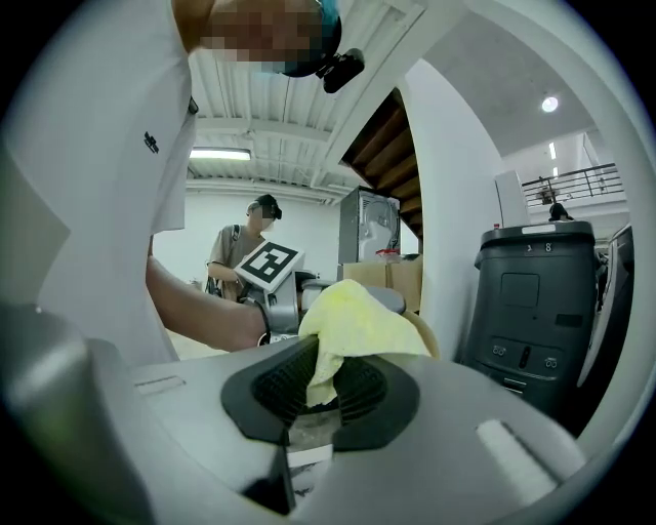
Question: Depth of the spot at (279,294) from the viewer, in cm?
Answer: 14.9

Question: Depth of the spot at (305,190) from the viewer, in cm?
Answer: 290.3

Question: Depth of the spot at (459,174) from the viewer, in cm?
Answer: 86.8

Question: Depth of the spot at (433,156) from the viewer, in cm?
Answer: 74.8

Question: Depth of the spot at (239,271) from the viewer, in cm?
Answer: 17.0

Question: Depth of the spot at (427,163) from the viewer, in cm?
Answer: 71.3

